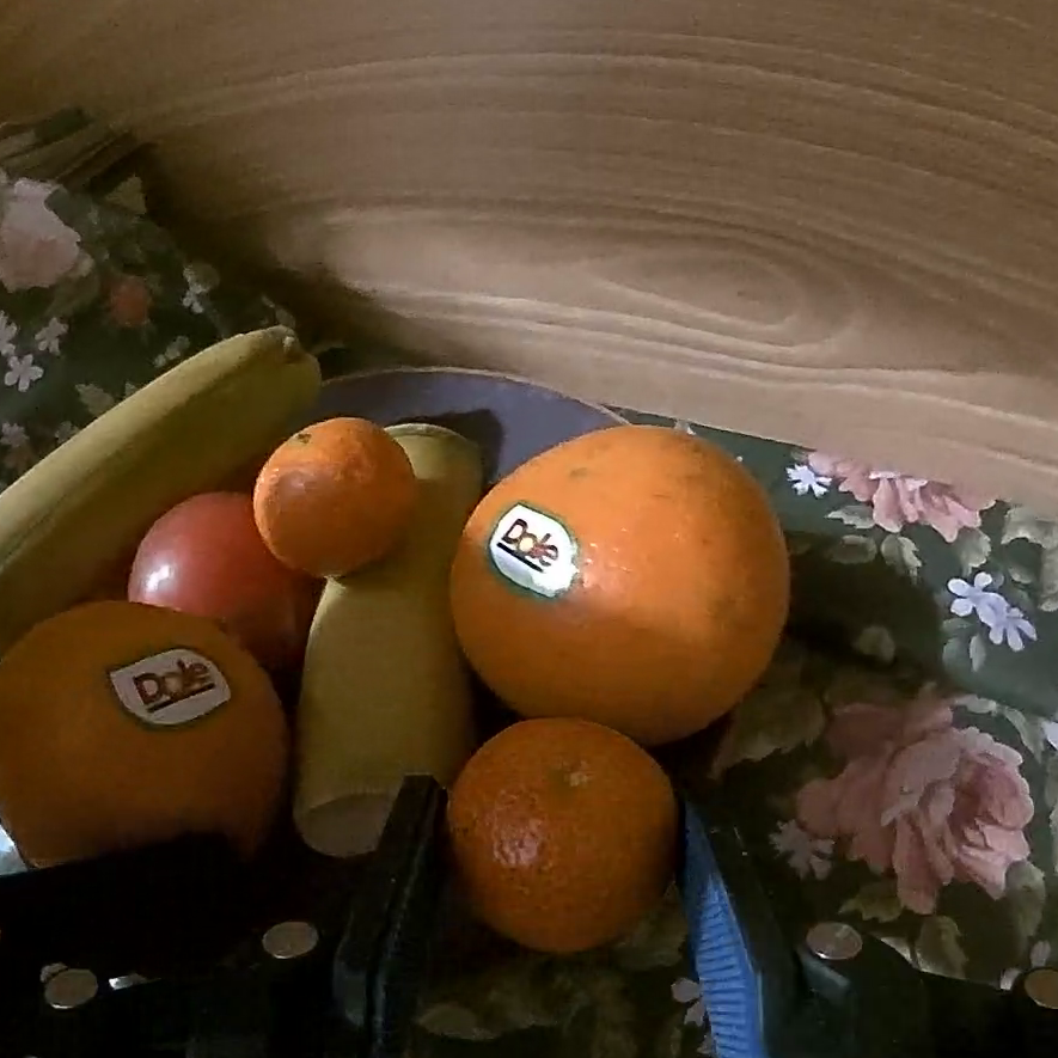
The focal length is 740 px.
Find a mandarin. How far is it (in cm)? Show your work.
Position in the image: (562, 836)
Opposite edges: (450, 836), (678, 836)
Span in the image = 678 - 450 = 228 px
True span ≈ 3.5 cm
Depth = focal length · true span / span in the image = 740 · 3.5 / 228 = 11.4 cm
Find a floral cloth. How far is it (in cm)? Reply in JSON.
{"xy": [991, 789], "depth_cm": 14.9}
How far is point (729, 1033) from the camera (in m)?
0.08
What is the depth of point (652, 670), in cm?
11.9
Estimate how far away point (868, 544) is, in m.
0.20
